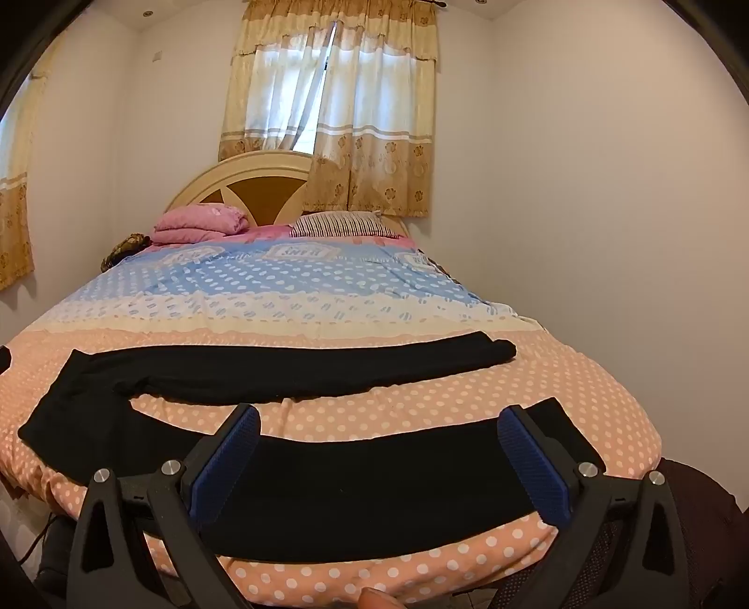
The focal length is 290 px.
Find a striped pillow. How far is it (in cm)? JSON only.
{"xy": [326, 223], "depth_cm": 155.1}
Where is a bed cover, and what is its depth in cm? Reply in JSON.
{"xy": [274, 290], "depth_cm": 72.4}
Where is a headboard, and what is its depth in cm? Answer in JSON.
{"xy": [263, 182], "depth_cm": 164.3}
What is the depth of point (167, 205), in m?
1.548
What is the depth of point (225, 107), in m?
1.358
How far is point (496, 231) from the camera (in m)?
1.813
